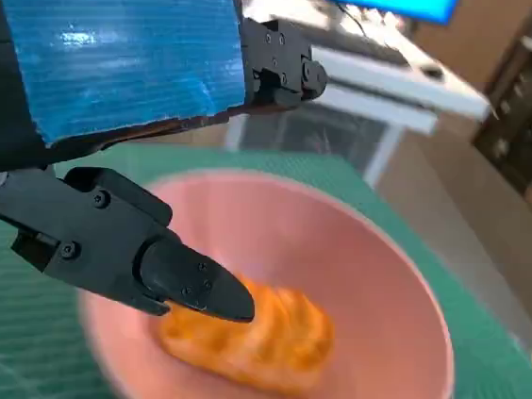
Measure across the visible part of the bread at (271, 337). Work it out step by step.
Actual size ~ 9.8 cm
Endpoints: (173, 305), (329, 357)
Size in the image = sqrt((329 - 173)**2 + (357 - 305)**2) = 164 px
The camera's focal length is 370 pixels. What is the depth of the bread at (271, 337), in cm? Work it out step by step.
Distance = focal length * actual size / size in the image = 370 * 9.8 / 164 = 22.1 cm
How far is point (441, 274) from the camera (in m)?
0.388
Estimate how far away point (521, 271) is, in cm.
169.0
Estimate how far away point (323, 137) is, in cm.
143.3
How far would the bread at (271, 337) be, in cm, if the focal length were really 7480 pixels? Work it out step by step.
Distance = focal length * actual size / size in the image = 7480 * 9.8 / 164 = 447.0 cm
